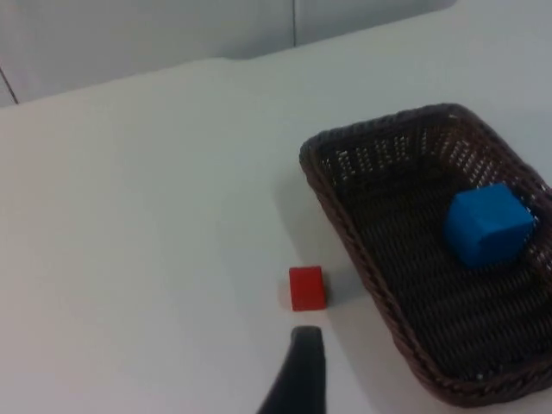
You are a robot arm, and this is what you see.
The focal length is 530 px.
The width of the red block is 0.03m.
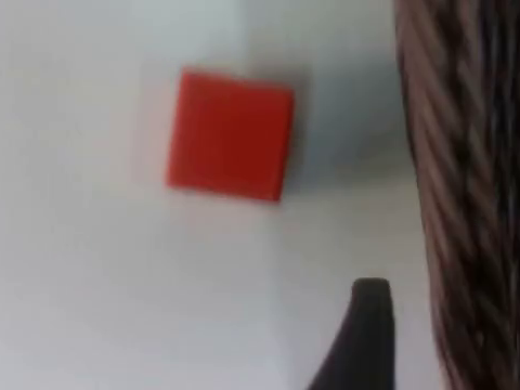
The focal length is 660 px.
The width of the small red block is 0.03m.
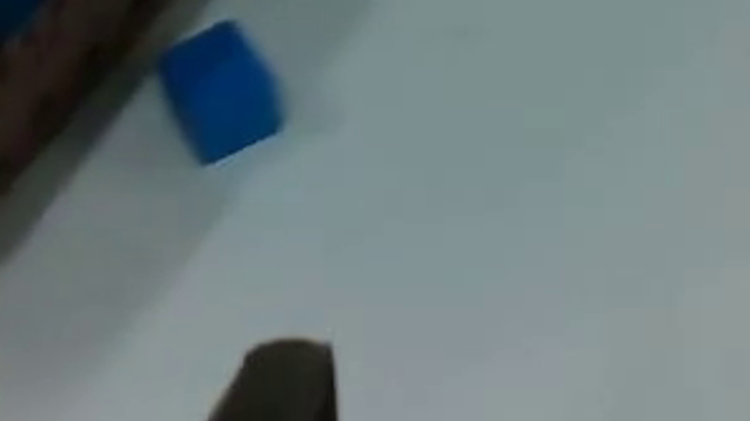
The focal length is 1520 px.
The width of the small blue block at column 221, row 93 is 0.03m.
